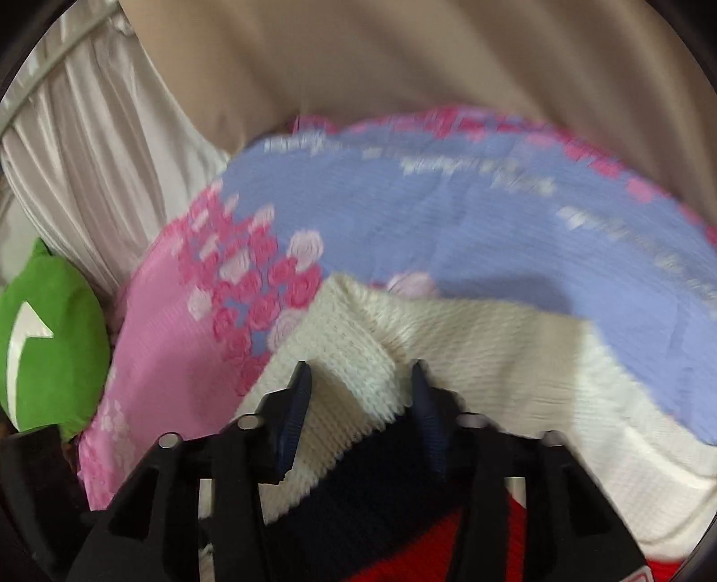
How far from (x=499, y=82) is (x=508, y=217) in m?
0.175

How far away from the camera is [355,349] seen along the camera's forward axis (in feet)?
0.448

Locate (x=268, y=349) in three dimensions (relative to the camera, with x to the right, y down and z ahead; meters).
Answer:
(-0.068, 0.037, 0.197)

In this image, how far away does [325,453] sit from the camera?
126mm

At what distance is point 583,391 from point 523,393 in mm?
37

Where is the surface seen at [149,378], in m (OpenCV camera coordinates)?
(-0.238, 0.089, 0.238)

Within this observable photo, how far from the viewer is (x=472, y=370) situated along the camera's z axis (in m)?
0.121

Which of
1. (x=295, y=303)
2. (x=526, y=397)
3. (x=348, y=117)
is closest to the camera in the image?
(x=526, y=397)

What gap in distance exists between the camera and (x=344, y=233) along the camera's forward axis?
0.742ft

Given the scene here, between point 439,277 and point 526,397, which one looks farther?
point 439,277

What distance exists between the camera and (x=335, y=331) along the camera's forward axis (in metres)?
0.142

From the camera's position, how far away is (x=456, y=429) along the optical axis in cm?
7.4

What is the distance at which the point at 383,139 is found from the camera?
1.006 feet

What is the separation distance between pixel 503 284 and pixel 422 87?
257 mm

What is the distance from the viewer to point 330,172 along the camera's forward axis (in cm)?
28.0

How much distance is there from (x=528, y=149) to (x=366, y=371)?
0.269 metres

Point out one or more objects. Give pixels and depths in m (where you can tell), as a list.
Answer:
- bedspread [448,233]: 0.187 m
- navy band [381,484]
- green cushion [49,340]

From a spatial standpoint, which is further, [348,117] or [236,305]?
[348,117]
